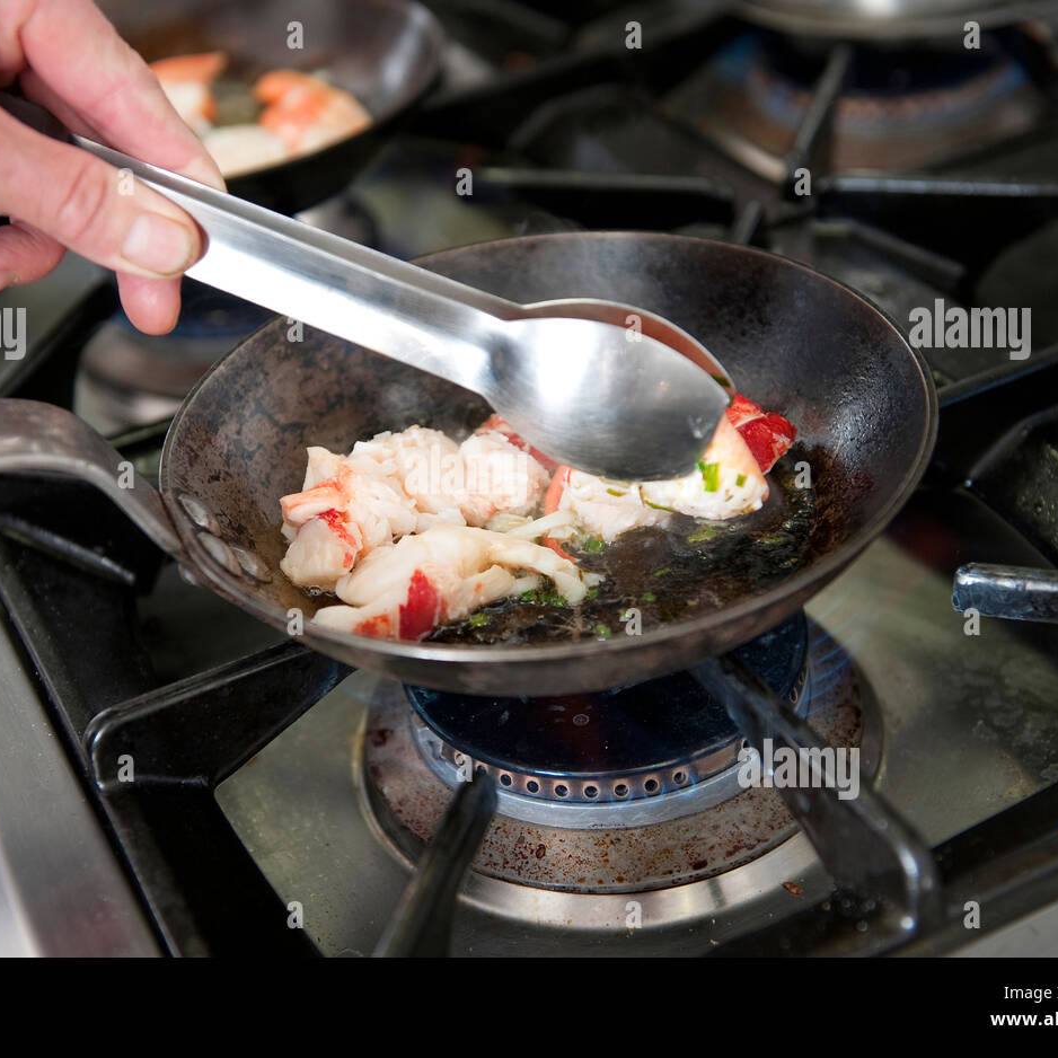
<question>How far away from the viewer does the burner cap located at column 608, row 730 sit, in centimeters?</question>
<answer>Roughly 47 cm.</answer>
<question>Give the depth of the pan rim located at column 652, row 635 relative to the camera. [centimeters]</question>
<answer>Roughly 40 cm.</answer>
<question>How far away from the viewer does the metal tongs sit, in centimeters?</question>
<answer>Roughly 48 cm.</answer>
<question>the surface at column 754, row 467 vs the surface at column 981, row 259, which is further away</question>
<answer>The surface at column 981, row 259.</answer>
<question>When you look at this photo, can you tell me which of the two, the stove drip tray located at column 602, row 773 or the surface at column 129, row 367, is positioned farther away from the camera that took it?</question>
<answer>The surface at column 129, row 367.</answer>
